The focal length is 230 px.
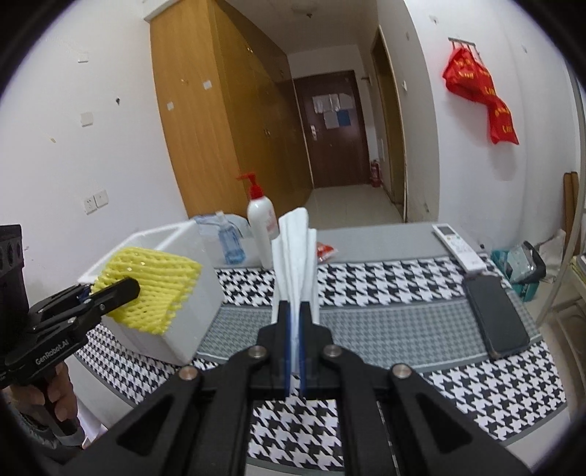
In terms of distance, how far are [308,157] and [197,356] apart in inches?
151.50

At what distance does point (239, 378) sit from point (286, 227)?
11.2 centimetres

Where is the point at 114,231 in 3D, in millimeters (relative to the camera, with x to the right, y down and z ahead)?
(-1085, -105, 1037)

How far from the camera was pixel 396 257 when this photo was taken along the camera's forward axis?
16.42 inches

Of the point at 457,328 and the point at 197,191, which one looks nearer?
the point at 457,328

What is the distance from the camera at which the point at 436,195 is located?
117.3 centimetres

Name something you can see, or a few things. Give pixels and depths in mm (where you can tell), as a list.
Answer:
- small red packet [326, 251]: 452 mm
- black phone [494, 315]
- white remote [458, 249]: 358 mm
- folded white foam sheet [295, 249]: 142 mm
- houndstooth cloth [403, 330]: 267 mm
- box [190, 322]: 299 mm

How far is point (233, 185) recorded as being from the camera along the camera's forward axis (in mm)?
1512

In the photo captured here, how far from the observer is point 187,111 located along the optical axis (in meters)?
1.268

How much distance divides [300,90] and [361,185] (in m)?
1.971

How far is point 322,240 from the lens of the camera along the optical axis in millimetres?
539

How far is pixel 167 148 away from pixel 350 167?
9.875 ft

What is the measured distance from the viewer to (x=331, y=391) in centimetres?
6.4

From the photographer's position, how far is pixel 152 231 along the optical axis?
1.165 ft

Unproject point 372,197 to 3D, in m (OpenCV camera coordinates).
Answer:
(1.131, -0.738, 3.037)

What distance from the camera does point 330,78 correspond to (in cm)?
288.9

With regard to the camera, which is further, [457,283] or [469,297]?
[457,283]

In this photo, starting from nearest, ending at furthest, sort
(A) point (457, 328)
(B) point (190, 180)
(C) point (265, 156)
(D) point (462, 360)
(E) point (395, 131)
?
1. (D) point (462, 360)
2. (A) point (457, 328)
3. (B) point (190, 180)
4. (C) point (265, 156)
5. (E) point (395, 131)
